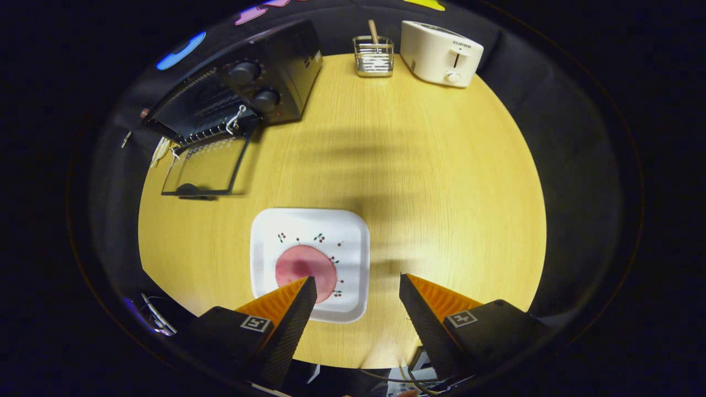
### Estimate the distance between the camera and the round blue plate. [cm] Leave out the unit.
not found

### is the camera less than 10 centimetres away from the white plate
nope

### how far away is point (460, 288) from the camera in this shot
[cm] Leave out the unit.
19.8

